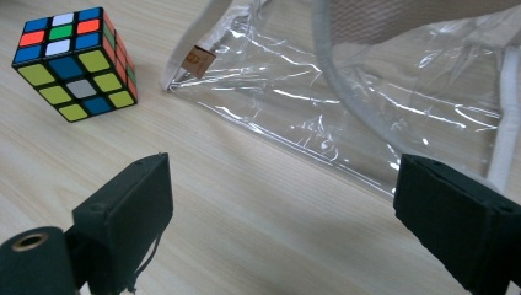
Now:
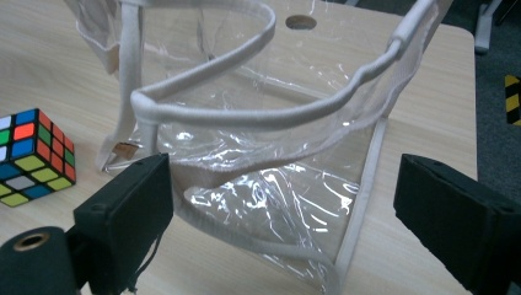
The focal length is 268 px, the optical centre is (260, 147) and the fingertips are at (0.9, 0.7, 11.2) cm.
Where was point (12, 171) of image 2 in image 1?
[75, 70]
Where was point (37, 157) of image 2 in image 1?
[103, 54]
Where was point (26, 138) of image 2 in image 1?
[91, 32]
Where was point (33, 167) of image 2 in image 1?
[97, 69]
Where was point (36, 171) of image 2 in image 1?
[99, 75]
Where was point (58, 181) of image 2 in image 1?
[120, 95]
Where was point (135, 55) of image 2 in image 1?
out of view
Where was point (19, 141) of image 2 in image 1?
[83, 35]
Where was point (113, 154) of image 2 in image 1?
[182, 69]
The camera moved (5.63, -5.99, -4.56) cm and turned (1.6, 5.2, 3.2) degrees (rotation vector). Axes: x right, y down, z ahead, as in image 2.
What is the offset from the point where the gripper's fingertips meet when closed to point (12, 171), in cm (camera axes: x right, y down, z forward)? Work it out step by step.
In image 1: (75, 70)
Lens distortion: small
Without the rotation = (75, 70) rotated by (-1.6, -5.2, -3.2) degrees = (34, 85)
Parallax in y = 85 - 171 = -86 px
Pixels from centre = 85 - 147 = -62 px
Depth = (focal length * move down - pixels from centre * move ahead) / parallax = (268 * (-5.99) - (-62) * (-4.56)) / (-86) = (-1605.32 - 282.72) / (-86) = -1888.04 / (-86) = 22.0 cm
Right of the camera = (x - centre x) * depth / focal length = (12 - 260) * 22.0 / 268 = -20.4 cm
Down from the camera = (y - centre y) * depth / focal length = (171 - 147) * 22.0 / 268 = 2.0 cm
Offset = (right, down, depth) - fingertips = (-20.4, 2.0, 22.0) - (0.9, 0.7, 11.2) = (-21.3, 1.3, 10.8) cm
Between the fingers? no
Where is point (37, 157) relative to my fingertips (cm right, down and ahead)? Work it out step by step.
In image 1: (103, 54)
Lens distortion: small
Without the rotation = (103, 54) rotated by (-1.6, -5.2, -3.2) degrees = (65, 67)
Parallax in y = 67 - 157 = -90 px
Pixels from centre = 67 - 147 = -80 px
Depth = (focal length * move down - pixels from centre * move ahead) / parallax = (268 * (-5.99) - (-80) * (-4.56)) / (-90) = (-1605.32 - 364.8) / (-90) = -1970.12 / (-90) = 21.9 cm
Right of the camera: about -18.4 cm
Down from the camera: about 0.9 cm
Offset = (right, down, depth) - fingertips = (-18.4, 0.9, 21.9) - (0.9, 0.7, 11.2) = (-19.3, 0.2, 10.7) cm
Between the fingers? no
